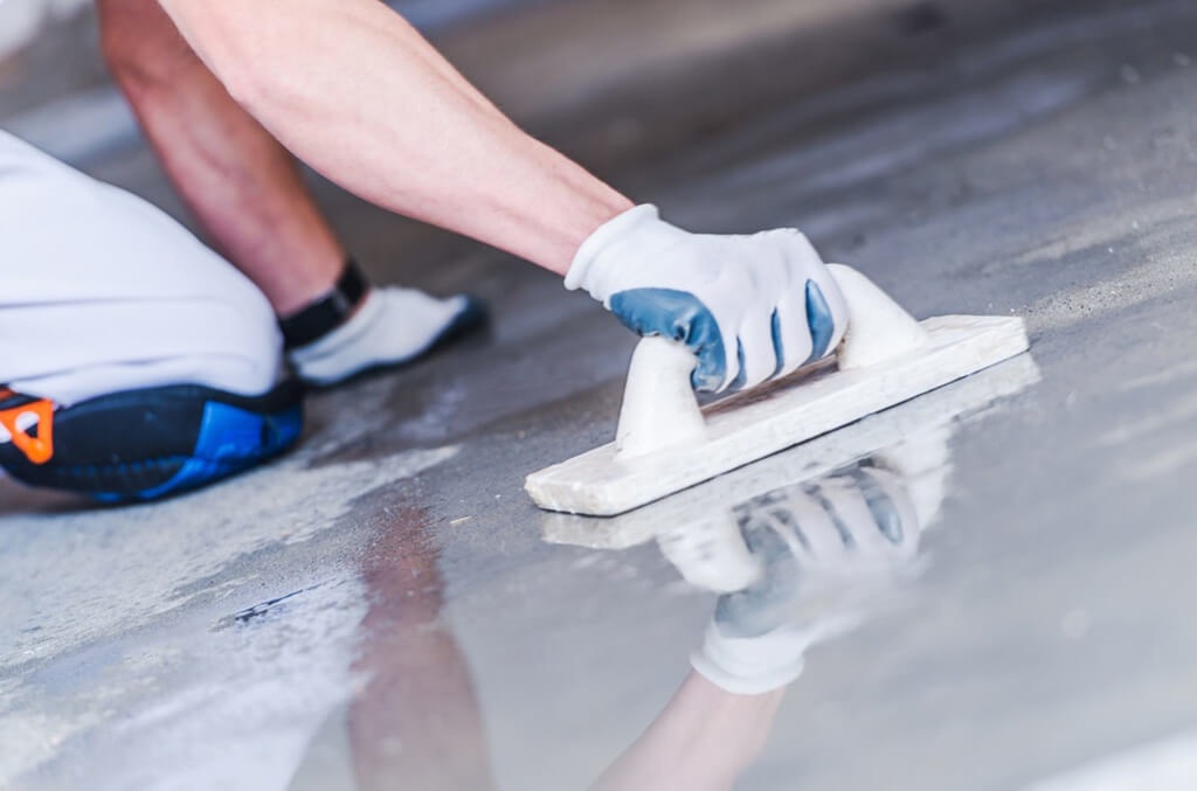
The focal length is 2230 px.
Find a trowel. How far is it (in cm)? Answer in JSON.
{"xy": [772, 407], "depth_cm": 142.5}
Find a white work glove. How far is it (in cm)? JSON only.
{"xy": [715, 296], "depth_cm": 139.6}
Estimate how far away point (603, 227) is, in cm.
144.4
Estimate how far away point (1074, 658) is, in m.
1.00
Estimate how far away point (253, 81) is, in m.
1.46
